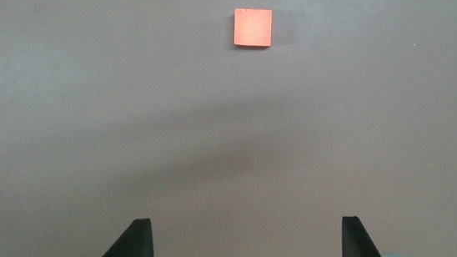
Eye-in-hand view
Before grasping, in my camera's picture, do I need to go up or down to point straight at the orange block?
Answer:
Up
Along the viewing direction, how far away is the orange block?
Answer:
55.0 cm
